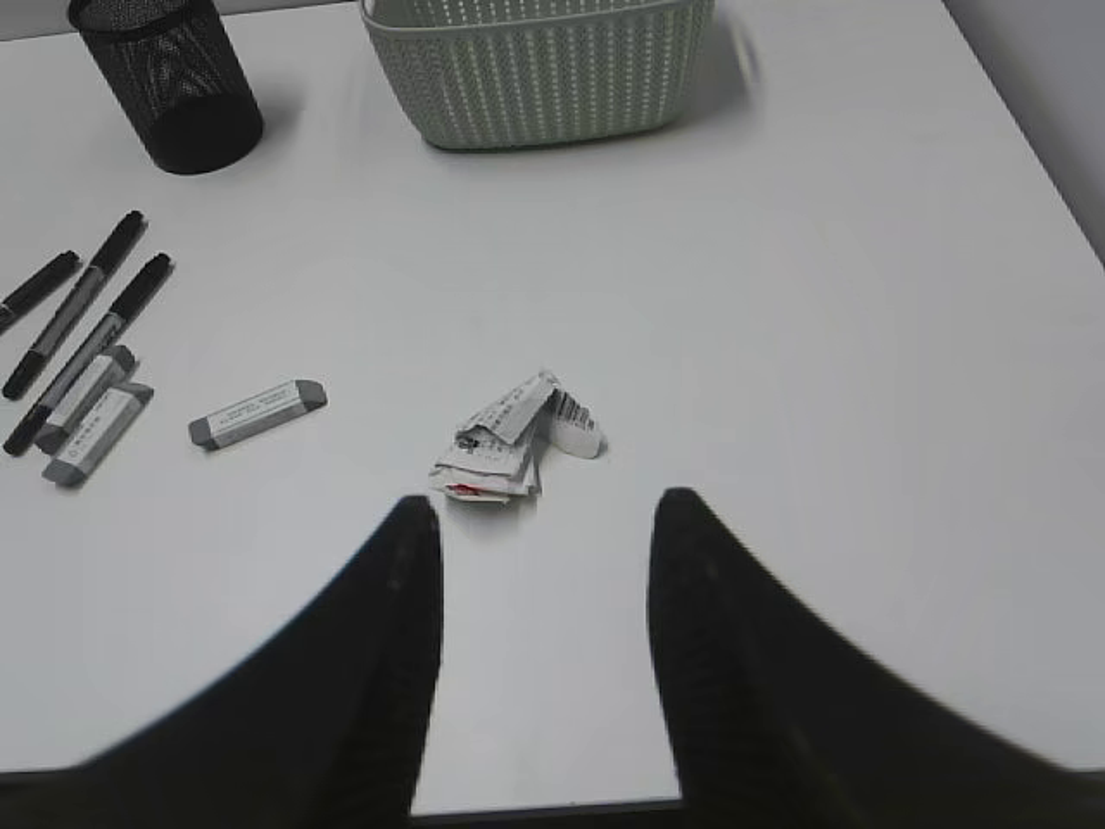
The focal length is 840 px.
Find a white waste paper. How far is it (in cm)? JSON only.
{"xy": [489, 465], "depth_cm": 36.1}
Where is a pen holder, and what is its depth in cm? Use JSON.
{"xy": [163, 52], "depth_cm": 46.9}
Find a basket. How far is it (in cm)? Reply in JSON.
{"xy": [486, 73], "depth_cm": 45.5}
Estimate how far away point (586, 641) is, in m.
0.323
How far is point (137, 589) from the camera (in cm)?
35.4
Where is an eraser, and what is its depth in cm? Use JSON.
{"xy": [289, 401], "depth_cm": 39.3}
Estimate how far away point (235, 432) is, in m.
0.388
